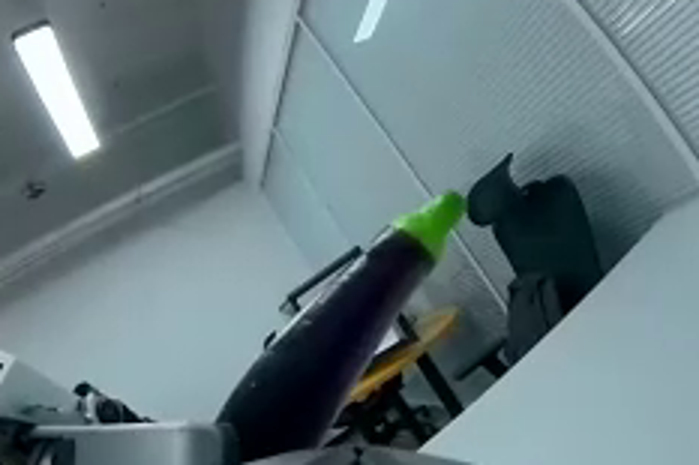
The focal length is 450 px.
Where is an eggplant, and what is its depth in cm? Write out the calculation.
Position in the image: (331, 334)
Edges: (310, 306), (375, 349)
Size in pixels = sqrt((375 - 310)^2 + (349 - 306)^2) = 78 px
Physical size ≈ 3.0 cm
Distance from the camera = focal length * physical size / size in pixels = 450 * 3.0 / 78 = 17.3 cm
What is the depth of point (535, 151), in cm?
151.4
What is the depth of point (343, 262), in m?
1.962
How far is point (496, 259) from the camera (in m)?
1.971
